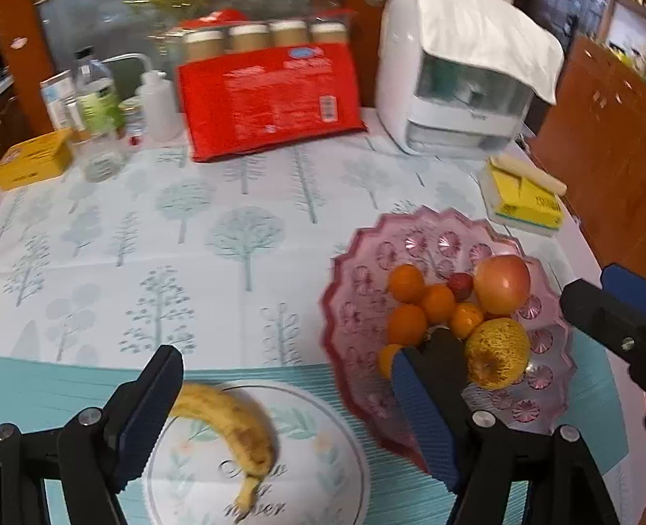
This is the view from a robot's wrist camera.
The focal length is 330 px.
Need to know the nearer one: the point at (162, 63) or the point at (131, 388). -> point at (131, 388)
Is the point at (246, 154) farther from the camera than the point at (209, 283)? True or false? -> true
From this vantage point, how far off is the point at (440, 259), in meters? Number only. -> 0.365
